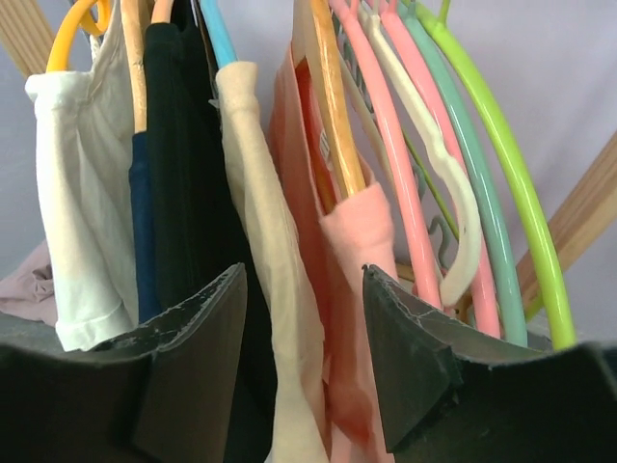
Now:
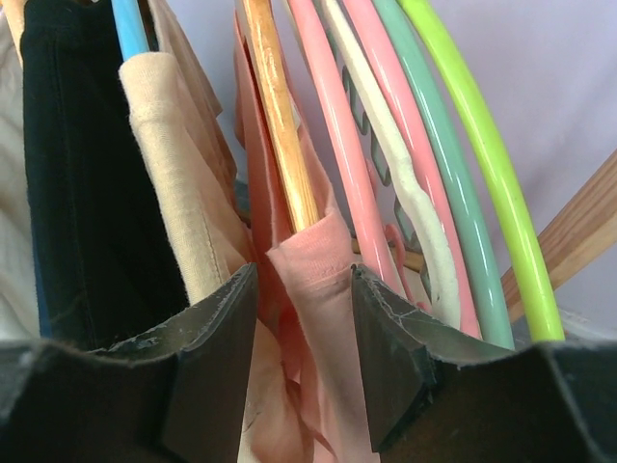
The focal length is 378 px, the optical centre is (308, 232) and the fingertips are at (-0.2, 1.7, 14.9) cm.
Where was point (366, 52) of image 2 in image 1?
[407, 69]
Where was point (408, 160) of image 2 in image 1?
[440, 137]
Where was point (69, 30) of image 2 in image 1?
[178, 47]
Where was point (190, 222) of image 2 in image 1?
[268, 184]
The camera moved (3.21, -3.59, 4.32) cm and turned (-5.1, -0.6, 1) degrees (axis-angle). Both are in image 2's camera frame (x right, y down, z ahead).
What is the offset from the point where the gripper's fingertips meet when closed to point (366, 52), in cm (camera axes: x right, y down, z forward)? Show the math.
Match in image 1: (407, 69)
Lens distortion: small
Without the rotation = (407, 69) rotated by (5.1, 0.6, -1) degrees = (412, 25)
Shift in x = 412 - 366 = 46 px
Pixels from centre = 412 - 308 = 104 px
Depth = (focal length * move right - pixels from centre * move ahead) / shift = (378 * 3.21 - 104 * 4.32) / 46 = (1213.38 - 449.28) / 46 = 764.1 / 46 = 16.6 cm
Right of the camera = (x - centre x) * depth / focal length = (366 - 308) * 16.6 / 378 = 2.5 cm
Down from the camera = (y - centre y) * depth / focal length = (52 - 232) * 16.6 / 378 = -7.9 cm
From the fingertips = (right, down, depth) - fingertips = (2.5, -7.9, 16.6) - (-0.2, 1.7, 14.9) = (2.7, -9.6, 1.7) cm
Would closing now pinch that exact spot? no
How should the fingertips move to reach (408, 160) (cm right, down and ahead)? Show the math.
Match in image 1: (440, 137)
Lens distortion: small
Without the rotation = (440, 137) rotated by (5.1, 0.6, -1) degrees = (446, 97)
Shift in y = 97 - 160 = -63 px
Pixels from centre = 97 - 232 = -135 px
Depth = (focal length * move down - pixels from centre * move ahead) / shift = (378 * (-3.59) - (-135) * 4.32) / (-63) = (-1357.02 - (-583.2)) / (-63) = -773.82 / (-63) = 12.3 cm
Right of the camera = (x - centre x) * depth / focal length = (408 - 308) * 12.3 / 378 = 3.3 cm
Down from the camera = (y - centre y) * depth / focal length = (160 - 232) * 12.3 / 378 = -2.3 cm
From the fingertips = (right, down, depth) - fingertips = (3.3, -2.3, 12.3) - (-0.2, 1.7, 14.9) = (3.5, -4.0, -2.6) cm
Would closing now pinch that exact spot? no
